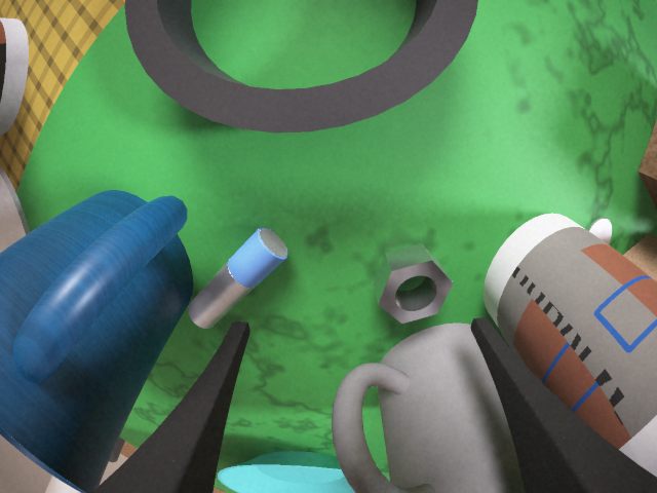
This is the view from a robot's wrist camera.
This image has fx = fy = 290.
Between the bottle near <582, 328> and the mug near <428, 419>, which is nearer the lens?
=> bottle
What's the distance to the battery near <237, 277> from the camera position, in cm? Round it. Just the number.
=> 10
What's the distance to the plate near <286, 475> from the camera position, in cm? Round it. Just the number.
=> 21
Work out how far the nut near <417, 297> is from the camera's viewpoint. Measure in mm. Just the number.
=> 112
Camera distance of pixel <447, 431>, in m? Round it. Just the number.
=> 0.08
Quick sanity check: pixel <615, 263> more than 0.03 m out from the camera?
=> yes
